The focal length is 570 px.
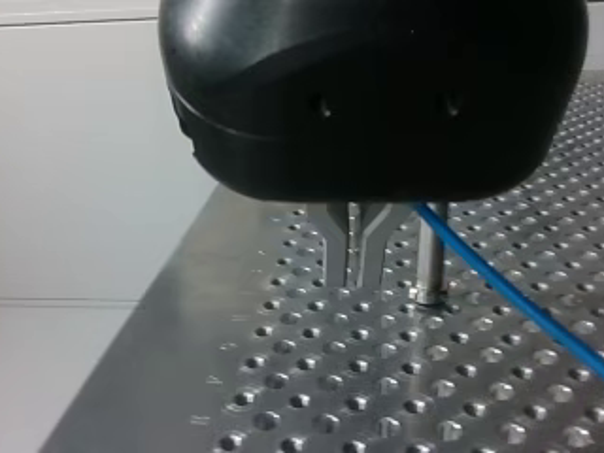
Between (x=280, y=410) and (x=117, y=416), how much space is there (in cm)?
5.7

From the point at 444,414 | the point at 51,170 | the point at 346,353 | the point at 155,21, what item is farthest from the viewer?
the point at 51,170

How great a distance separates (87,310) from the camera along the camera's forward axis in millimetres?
1453

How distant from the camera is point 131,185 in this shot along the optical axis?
1309mm

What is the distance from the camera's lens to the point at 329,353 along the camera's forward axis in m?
0.227

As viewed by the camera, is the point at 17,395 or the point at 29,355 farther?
the point at 29,355

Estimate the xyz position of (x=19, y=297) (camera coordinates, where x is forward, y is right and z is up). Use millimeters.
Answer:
(1481, -722, -182)

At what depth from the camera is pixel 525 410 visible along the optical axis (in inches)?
7.63

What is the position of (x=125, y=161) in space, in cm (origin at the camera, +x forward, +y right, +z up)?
(128.2, -39.0, 14.4)

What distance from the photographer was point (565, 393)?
20.1cm

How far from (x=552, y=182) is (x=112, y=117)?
105.5 centimetres

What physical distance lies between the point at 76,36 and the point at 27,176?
35.3 cm

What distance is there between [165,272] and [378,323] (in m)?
0.112

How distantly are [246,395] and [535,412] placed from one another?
100 mm

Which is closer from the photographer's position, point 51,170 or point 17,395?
point 17,395

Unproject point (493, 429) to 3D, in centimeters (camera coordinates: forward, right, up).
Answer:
(18.6, 6.3, -6.7)

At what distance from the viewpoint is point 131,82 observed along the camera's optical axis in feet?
3.930

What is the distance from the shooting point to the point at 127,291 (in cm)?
144.4

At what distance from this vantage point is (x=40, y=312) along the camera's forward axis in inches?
57.19

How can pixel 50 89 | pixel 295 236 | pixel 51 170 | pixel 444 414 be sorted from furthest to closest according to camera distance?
1. pixel 51 170
2. pixel 50 89
3. pixel 295 236
4. pixel 444 414

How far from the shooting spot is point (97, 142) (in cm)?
126.7

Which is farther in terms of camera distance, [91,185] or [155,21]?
[91,185]

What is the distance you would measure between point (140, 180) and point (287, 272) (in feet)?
3.562
